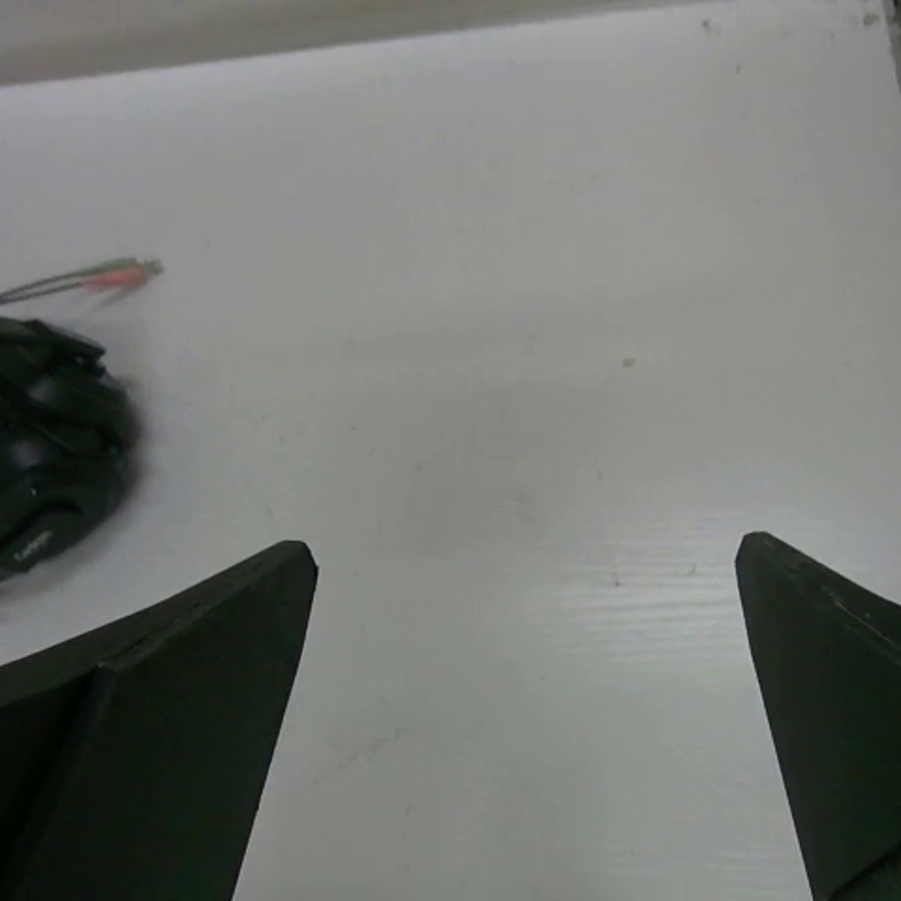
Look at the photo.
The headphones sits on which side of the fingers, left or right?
Left!
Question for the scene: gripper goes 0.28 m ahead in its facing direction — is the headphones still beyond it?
no
